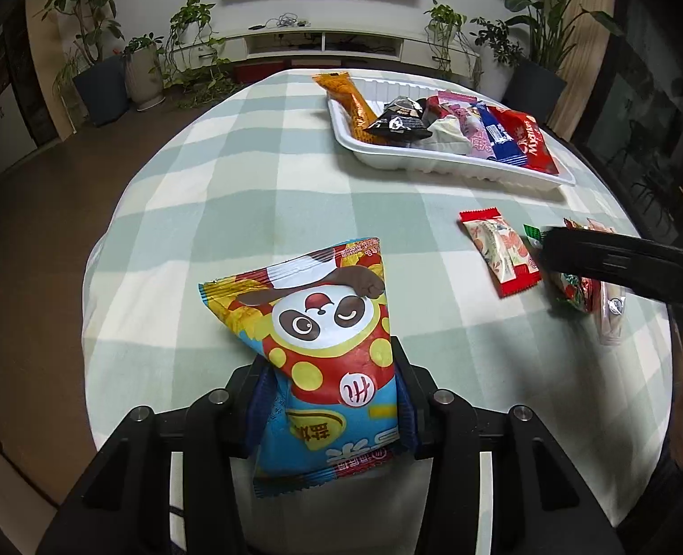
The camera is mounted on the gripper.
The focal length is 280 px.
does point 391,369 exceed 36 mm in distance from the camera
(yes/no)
Yes

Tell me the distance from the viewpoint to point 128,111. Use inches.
52.6 in

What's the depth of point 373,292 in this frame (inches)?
4.0 in

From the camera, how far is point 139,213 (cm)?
16.5 cm

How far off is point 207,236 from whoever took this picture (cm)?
15.7 cm

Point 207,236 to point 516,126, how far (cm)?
34.0 cm

